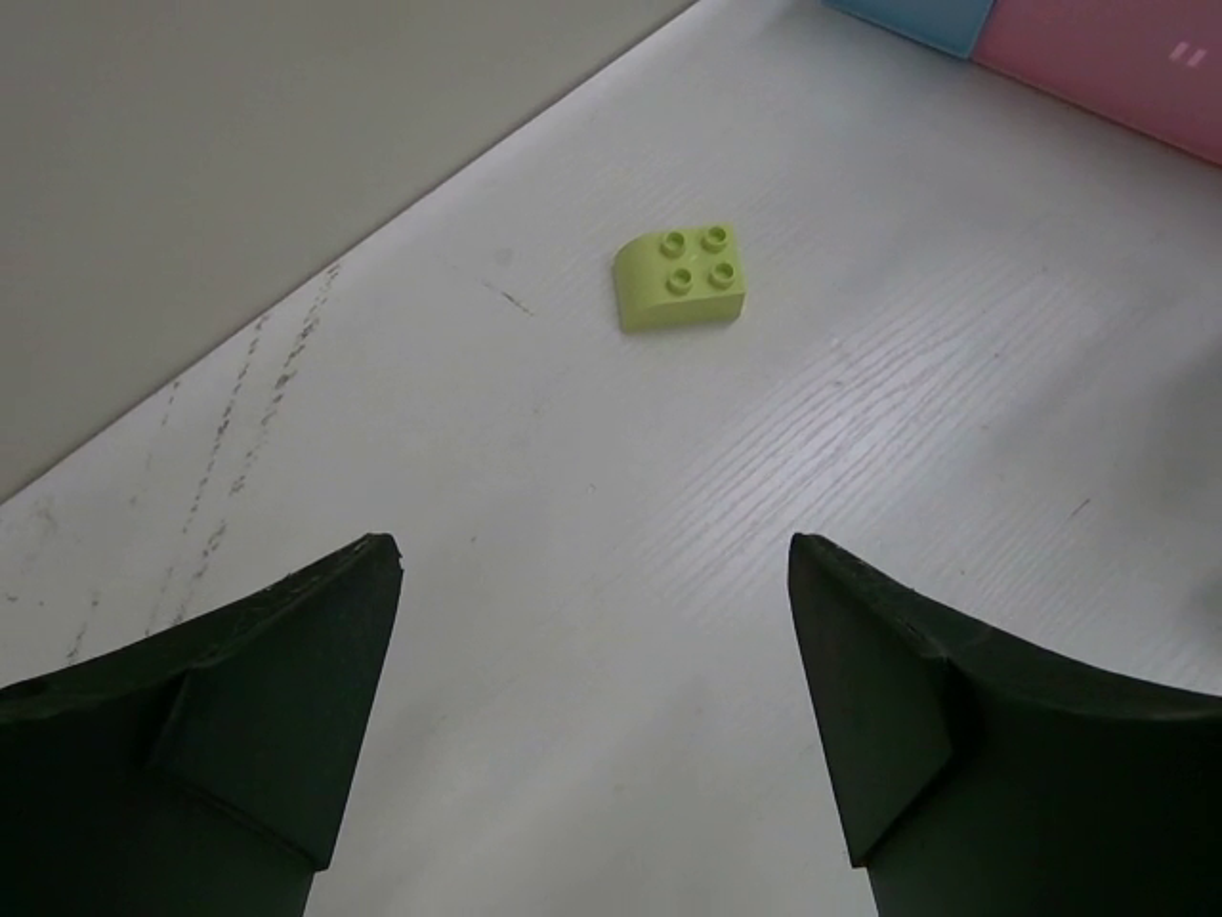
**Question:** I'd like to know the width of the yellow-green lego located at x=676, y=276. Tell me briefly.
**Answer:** 50 mm

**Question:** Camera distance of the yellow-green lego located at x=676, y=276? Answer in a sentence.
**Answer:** It's 284 mm away.

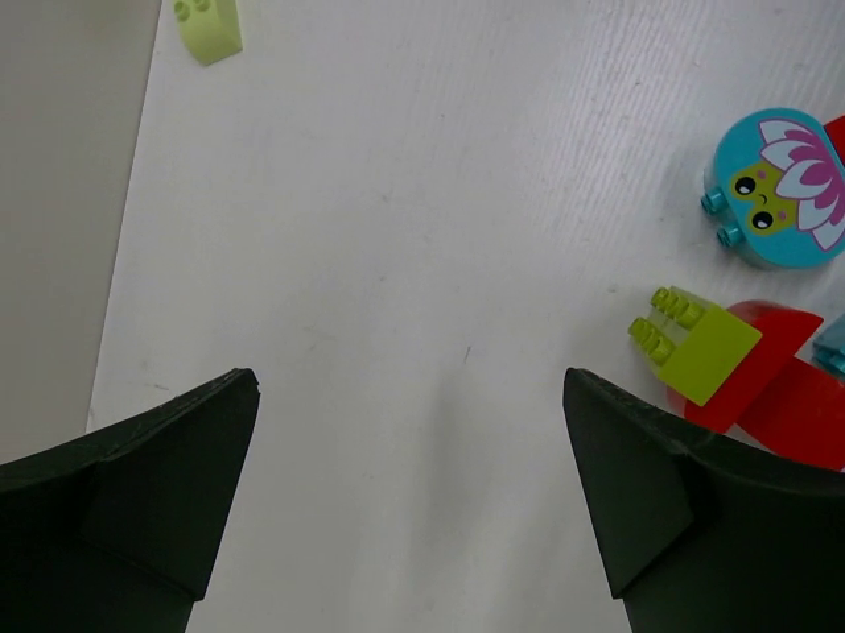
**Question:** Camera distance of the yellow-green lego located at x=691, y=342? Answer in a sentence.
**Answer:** It's 176 mm away.

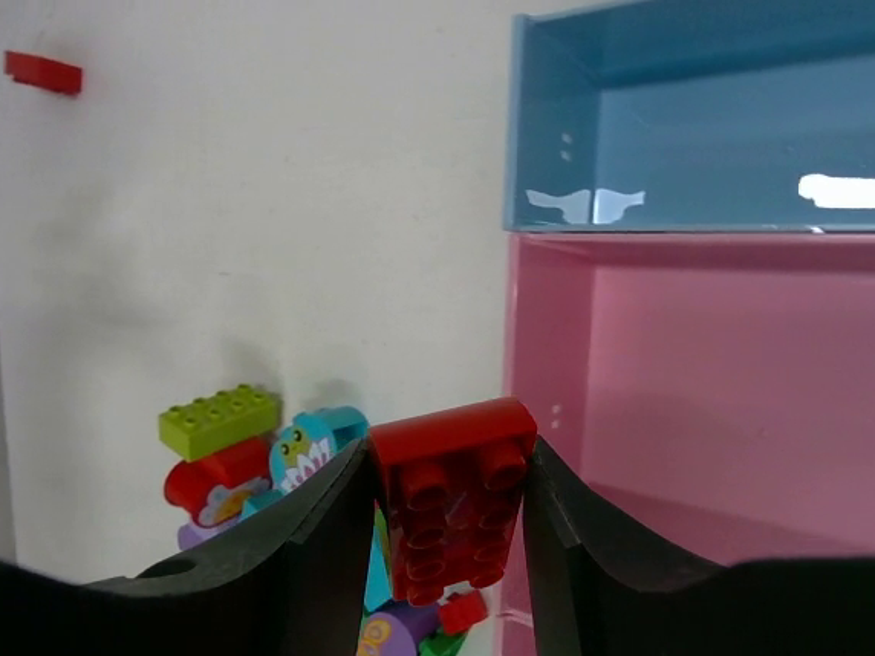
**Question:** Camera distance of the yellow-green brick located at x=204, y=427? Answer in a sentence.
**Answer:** It's 358 mm away.

